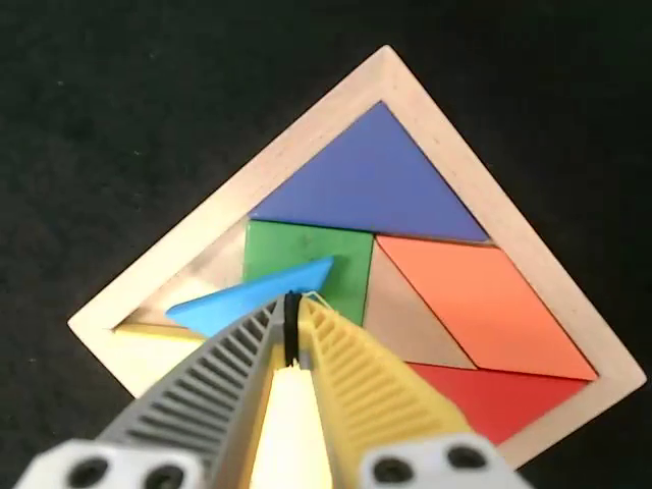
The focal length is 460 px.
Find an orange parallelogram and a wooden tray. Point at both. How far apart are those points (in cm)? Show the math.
Orange parallelogram: at (479, 301), depth ≈ 12.5 cm
Wooden tray: at (448, 154), depth ≈ 11.7 cm
Offset across the image ≈ 4.0 cm
Depth offset = 12.5 - 11.7 = 0.8 cm
Straight-line distance = √(offset across the image² + depth offset²) = √(4.0² + 0.8²) = 4.1 cm
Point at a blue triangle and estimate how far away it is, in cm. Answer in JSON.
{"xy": [372, 179], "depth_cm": 12.0}
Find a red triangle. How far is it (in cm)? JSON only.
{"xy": [489, 400], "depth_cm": 13.1}
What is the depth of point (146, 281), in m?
0.127
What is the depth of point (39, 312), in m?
0.132
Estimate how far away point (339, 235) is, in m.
0.123
